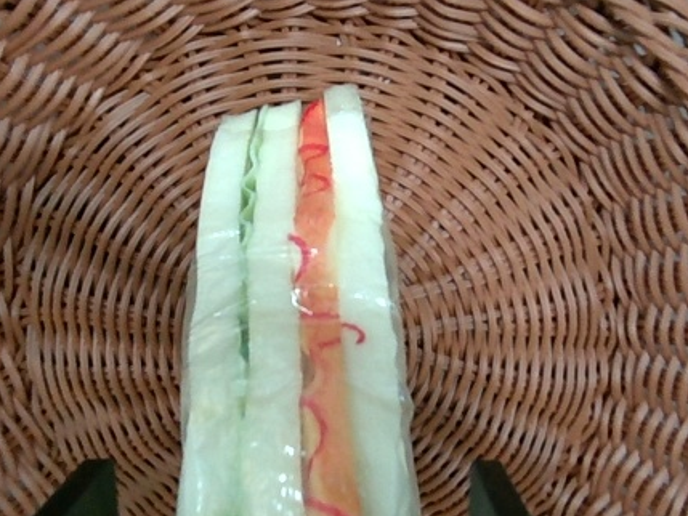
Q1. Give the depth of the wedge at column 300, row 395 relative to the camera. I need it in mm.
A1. About 130 millimeters.

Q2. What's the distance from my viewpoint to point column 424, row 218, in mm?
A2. Maybe 218 millimeters.

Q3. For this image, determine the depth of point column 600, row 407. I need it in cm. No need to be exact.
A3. Around 23 centimeters.

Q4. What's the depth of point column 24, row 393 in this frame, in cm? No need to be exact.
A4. 23 centimeters or so.

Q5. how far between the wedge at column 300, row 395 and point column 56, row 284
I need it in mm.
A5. Estimated: 132 millimeters.

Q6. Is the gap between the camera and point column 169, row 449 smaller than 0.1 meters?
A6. No

